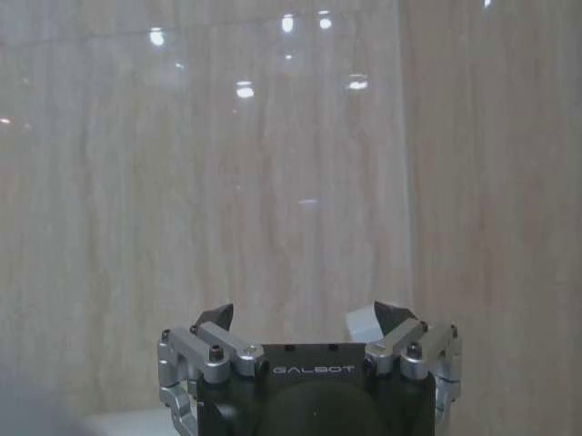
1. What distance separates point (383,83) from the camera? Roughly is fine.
56 cm
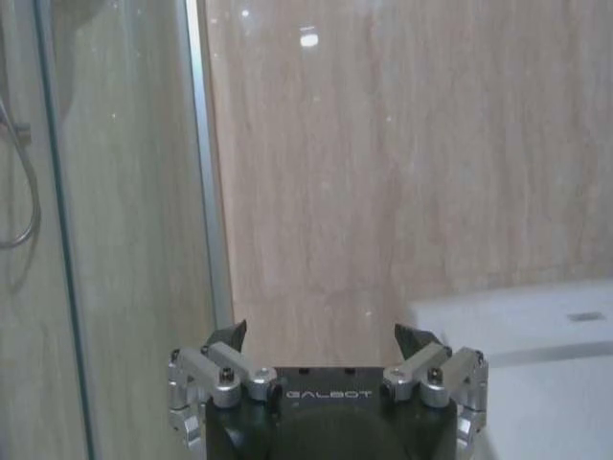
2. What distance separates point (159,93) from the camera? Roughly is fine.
71 cm
